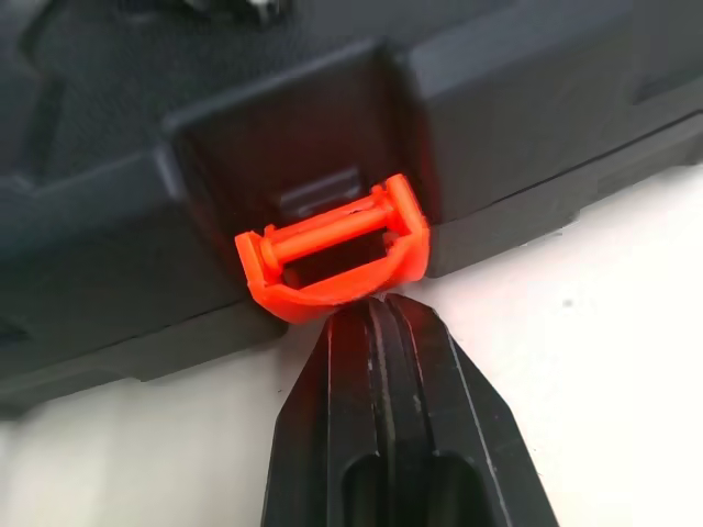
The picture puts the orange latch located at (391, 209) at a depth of 7.1 cm.
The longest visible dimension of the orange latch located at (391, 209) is 2.9 cm.
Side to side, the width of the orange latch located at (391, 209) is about 1.5 cm.
